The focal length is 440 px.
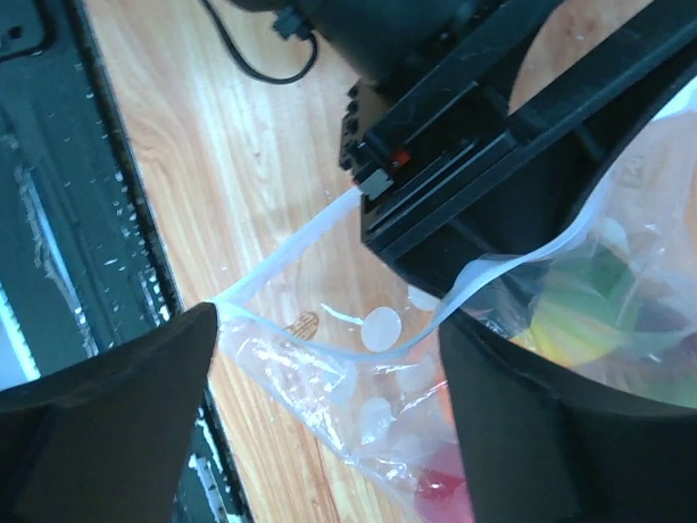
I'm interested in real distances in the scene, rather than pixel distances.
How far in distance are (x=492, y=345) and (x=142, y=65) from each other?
266 millimetres

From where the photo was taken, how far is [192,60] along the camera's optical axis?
0.860 feet

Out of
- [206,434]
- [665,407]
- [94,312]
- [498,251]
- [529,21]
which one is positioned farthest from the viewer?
[206,434]

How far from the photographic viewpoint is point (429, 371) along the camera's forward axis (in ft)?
0.99

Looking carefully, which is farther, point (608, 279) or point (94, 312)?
point (94, 312)

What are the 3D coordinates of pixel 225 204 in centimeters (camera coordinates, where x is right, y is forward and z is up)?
(-7.9, 28.5, 3.7)

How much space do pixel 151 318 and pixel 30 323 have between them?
3.71 inches

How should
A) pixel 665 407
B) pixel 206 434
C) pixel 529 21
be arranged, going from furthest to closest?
1. pixel 206 434
2. pixel 529 21
3. pixel 665 407

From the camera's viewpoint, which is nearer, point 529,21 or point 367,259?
point 529,21

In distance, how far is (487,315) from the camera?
161mm

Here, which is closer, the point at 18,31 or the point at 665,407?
the point at 665,407

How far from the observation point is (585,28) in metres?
0.24

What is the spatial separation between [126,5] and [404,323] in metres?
0.26

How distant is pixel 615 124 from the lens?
11.0 cm

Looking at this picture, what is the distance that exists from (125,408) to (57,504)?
2.0 centimetres

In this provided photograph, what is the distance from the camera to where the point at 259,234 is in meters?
0.29

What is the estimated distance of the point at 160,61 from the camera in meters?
0.26

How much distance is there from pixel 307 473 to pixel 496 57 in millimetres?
316

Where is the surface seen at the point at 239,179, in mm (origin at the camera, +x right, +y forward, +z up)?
(-69, 279, 52)

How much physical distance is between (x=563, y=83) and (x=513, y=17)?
0.068 ft

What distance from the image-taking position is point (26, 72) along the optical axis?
0.27 metres

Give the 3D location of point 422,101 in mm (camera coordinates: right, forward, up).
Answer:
(20, 121, 44)

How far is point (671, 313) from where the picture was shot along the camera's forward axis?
0.26 m
